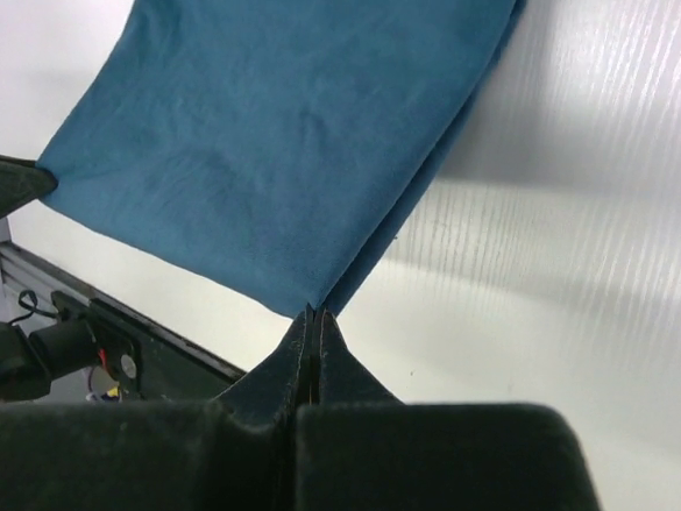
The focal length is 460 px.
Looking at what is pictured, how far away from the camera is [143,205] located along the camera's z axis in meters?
0.260

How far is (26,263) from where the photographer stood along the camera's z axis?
651 mm

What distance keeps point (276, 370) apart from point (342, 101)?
0.186 meters

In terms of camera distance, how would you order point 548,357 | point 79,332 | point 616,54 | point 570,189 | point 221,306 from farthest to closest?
point 79,332 → point 221,306 → point 548,357 → point 570,189 → point 616,54

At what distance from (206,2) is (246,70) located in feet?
0.214

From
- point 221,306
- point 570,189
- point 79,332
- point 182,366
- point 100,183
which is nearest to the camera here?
point 570,189

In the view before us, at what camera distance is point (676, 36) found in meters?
0.181

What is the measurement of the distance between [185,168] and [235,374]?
219 mm

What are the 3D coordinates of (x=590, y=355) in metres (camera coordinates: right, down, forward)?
(0.126, 0.050, 0.229)

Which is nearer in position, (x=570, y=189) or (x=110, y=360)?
(x=570, y=189)

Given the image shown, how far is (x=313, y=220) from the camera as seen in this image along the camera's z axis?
0.226m

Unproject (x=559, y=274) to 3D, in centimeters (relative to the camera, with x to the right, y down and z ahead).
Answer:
(10.9, 0.9, 22.8)

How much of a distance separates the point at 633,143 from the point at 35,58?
571mm

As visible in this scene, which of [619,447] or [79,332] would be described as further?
[79,332]

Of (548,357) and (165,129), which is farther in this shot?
(165,129)

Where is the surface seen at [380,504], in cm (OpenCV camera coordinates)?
(0.3, 1.6, 2.9)

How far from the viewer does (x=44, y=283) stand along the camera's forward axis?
24.67 inches

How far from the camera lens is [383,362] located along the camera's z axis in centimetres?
30.9

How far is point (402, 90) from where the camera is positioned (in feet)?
0.767

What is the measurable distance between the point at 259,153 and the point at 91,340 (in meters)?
0.418

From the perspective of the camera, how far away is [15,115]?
557 mm

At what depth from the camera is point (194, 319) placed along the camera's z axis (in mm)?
428

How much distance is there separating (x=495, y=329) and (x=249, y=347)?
0.701ft
